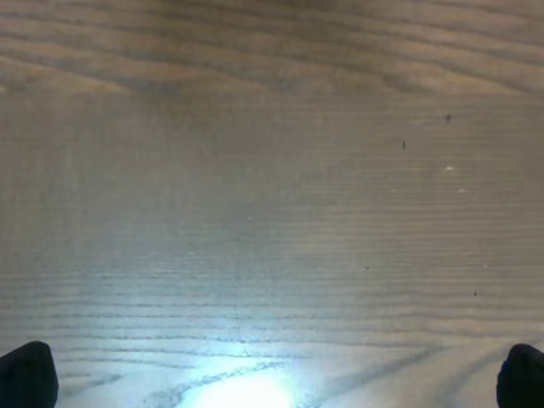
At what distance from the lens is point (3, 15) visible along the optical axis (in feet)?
0.932

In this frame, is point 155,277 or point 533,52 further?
point 533,52

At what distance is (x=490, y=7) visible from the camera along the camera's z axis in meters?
0.326

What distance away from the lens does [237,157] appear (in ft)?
1.007

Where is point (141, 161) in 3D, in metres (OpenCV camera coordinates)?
(-0.084, -0.027, 0.299)

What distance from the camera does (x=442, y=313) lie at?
33.1 cm

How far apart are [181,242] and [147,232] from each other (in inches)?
0.90

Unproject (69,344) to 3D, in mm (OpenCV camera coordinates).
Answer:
(-130, 90, 298)

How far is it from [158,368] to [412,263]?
0.612 ft

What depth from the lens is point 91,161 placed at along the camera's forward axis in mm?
295

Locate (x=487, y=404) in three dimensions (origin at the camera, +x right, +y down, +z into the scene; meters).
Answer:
(0.158, 0.147, 0.338)

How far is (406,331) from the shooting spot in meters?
0.328

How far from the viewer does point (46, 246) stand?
0.293 metres

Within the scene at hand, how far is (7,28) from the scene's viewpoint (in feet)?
0.934

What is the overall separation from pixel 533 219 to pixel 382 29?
0.175 metres

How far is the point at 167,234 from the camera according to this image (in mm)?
303

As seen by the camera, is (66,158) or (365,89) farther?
(365,89)

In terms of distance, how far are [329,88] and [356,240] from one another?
4.12 inches

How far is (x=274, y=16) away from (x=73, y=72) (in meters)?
0.133

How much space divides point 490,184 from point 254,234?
17.3 cm
